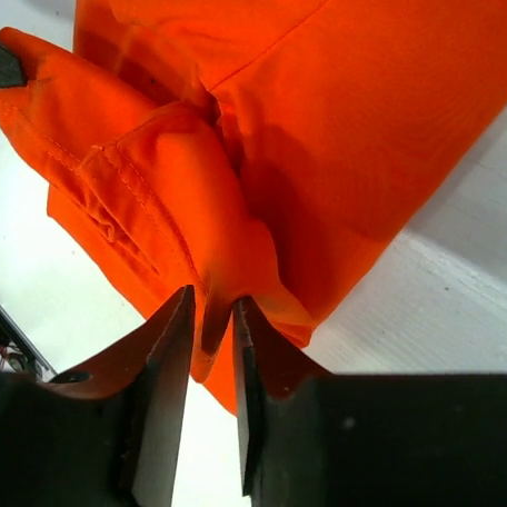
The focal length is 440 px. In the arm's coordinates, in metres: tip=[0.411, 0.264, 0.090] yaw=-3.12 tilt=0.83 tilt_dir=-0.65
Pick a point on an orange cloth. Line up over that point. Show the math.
Orange cloth: pixel (239, 133)
Spot straight below the gripper: (224, 288)
Gap right in the picture: about -0.030 m (measured in the arm's xy plane; from this camera angle, the point appears right of the landing spot)
Gap up in the picture: about 0.045 m
Picture right, in the arm's axes = (cos(yaw), sin(yaw)) = (cos(-3.12), sin(-3.12)) = (-1.000, -0.022)
Picture up, in the arm's axes = (-sin(yaw), cos(yaw)) = (0.022, -1.000)
Move = gap right * picture right + gap up * picture up = -0.030 * (-1.000, -0.022) + 0.045 * (0.022, -1.000) = (0.031, -0.044) m
Goal = tip + move = (0.411, 0.264) + (0.031, -0.044) = (0.442, 0.220) m
Length of the move = sqrt(0.031^2 + (-0.044)^2) = 0.054 m
Lined up already (within 0.02 m)? 0.054 >= 0.02, so no
